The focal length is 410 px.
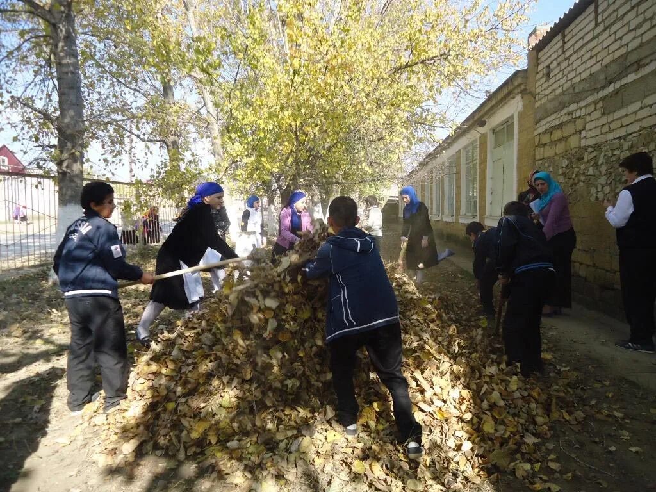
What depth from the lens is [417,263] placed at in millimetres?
6641

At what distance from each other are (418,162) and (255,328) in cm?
1443

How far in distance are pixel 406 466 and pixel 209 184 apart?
10.5 ft

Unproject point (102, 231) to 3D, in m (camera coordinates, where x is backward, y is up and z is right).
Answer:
(-2.98, 0.11, -1.65)

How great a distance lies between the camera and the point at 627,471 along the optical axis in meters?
2.47

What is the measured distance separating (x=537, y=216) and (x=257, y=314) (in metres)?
3.78

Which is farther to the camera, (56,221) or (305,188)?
(305,188)

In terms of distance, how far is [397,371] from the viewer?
2.54 m

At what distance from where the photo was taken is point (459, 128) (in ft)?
42.4

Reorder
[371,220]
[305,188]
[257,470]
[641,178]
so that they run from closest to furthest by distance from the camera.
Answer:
[257,470] < [641,178] < [371,220] < [305,188]

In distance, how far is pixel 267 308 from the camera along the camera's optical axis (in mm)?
2932

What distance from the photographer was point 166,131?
1014 centimetres

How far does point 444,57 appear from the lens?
9203 mm

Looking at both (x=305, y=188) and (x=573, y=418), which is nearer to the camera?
(x=573, y=418)

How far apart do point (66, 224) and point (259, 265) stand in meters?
5.81

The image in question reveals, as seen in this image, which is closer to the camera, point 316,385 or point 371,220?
point 316,385

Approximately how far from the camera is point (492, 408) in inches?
118

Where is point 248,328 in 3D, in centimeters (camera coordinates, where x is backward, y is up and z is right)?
(-303, -61, -59)

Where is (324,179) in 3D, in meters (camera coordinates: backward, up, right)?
(-13.07, 2.12, -0.11)

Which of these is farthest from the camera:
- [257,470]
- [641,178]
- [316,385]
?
[641,178]

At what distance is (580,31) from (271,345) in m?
6.33

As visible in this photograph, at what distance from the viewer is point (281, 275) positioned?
302 cm

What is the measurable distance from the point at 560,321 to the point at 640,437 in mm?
2456
